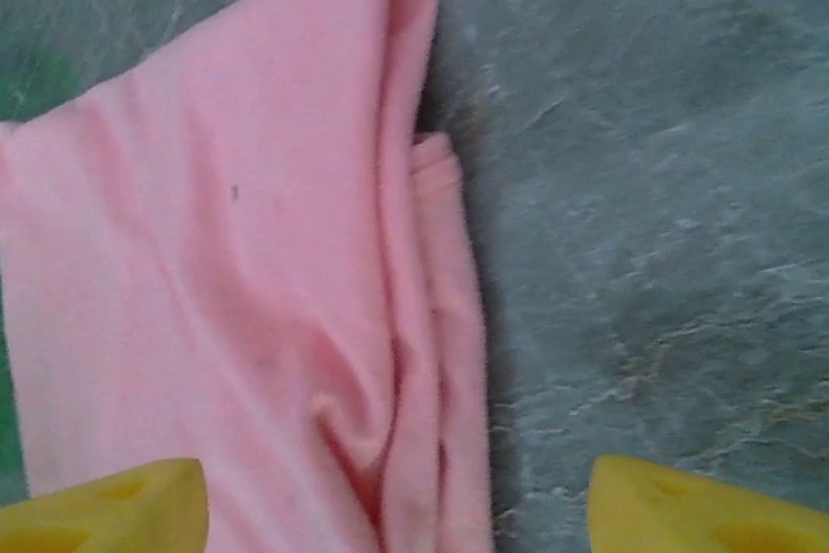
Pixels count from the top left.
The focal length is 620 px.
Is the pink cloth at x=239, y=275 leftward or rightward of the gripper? Left
